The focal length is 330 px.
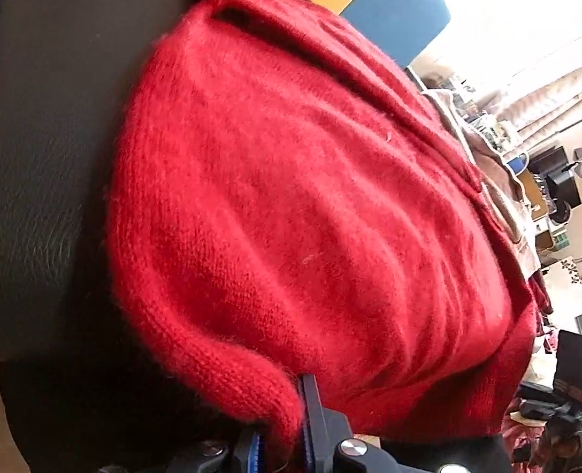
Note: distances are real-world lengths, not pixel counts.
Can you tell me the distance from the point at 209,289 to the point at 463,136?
0.73m

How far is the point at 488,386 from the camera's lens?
22.7 centimetres

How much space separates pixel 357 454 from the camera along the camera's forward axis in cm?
6.6

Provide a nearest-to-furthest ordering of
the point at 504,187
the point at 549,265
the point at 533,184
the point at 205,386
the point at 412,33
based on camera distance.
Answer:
the point at 205,386, the point at 504,187, the point at 412,33, the point at 533,184, the point at 549,265

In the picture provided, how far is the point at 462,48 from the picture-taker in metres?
1.38

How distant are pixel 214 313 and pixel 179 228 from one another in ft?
0.09

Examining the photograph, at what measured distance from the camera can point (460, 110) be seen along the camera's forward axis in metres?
1.49

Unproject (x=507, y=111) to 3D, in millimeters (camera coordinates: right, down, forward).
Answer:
(1279, -809, 1559)

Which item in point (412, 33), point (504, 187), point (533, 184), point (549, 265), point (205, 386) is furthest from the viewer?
point (549, 265)

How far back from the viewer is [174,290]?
85mm

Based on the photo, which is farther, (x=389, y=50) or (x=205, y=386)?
(x=389, y=50)

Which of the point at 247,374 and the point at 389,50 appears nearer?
the point at 247,374

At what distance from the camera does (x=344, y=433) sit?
79mm

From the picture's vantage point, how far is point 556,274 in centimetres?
236.7

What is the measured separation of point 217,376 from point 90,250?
0.05 meters

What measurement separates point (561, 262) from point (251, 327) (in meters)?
3.46

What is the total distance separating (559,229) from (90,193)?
327.0 cm

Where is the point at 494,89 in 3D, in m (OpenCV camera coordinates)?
(1.233, -0.963, 1.601)

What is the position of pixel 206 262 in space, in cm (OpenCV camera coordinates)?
(-2.3, 0.7, 8.9)

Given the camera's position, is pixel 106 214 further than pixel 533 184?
No

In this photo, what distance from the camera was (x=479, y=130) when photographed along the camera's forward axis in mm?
1426

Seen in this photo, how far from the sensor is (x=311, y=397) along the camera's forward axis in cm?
9.4
